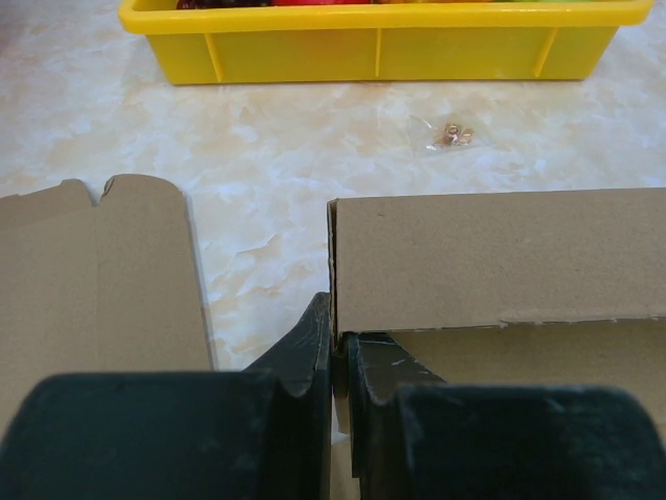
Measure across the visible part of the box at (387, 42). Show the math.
True span ≈ 33.5 cm
Edge pixels: (149, 42), (609, 42)
Span in the image = 609 − 149 = 460 px
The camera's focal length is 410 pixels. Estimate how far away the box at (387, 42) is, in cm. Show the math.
Depth = focal length × true span ÷ span in the image = 410 × 33.5 ÷ 460 = 29.9 cm
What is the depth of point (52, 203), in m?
0.26
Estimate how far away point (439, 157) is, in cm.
27.9
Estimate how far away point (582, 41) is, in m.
0.29
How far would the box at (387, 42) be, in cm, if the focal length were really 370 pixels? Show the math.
Depth = focal length × true span ÷ span in the image = 370 × 33.5 ÷ 460 = 26.9 cm
